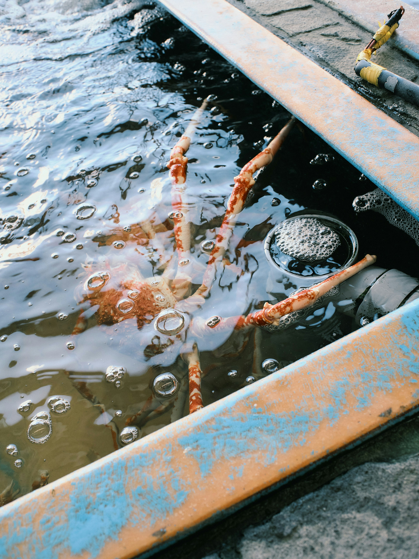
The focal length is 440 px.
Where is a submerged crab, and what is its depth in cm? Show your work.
Pixel: (179, 282)
Endpoints: (112, 432), (291, 119)
Size in pixels = √((291 − 112)² + (432 − 119)²) = 361 px
Physical size ≈ 51.0 cm
Depth = focal length × physical size / size in pixels = 440 × 51.0 / 361 = 62.2 cm
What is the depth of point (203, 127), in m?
0.941
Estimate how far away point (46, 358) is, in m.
0.616
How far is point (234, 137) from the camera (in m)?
0.918
